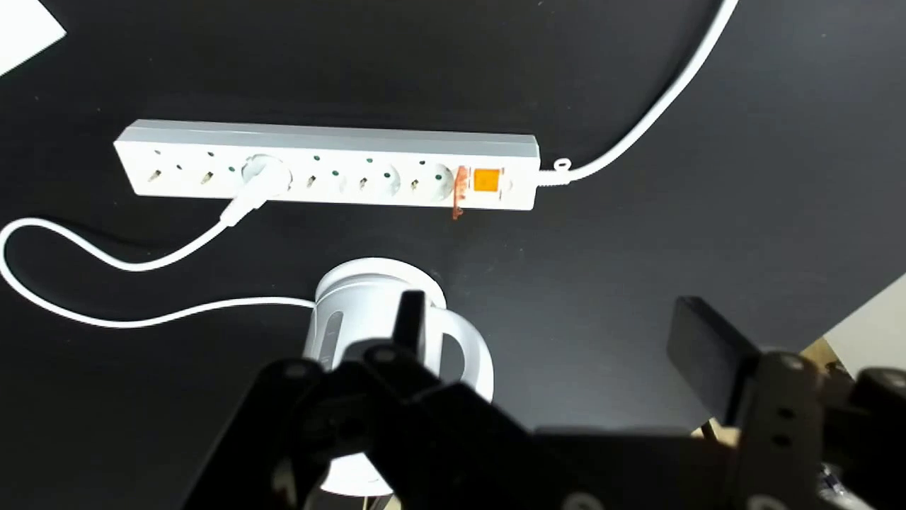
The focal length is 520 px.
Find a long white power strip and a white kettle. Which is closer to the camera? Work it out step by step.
Long white power strip: pixel (388, 167), depth ≈ 41.7 cm
White kettle: pixel (363, 285), depth ≈ 48.8 cm
Depths: 41.7 < 48.8
Answer: long white power strip
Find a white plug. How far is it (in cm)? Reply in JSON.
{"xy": [265, 172], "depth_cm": 39.1}
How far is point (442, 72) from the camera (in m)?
0.390
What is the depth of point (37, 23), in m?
0.369
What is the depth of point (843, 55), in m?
0.379
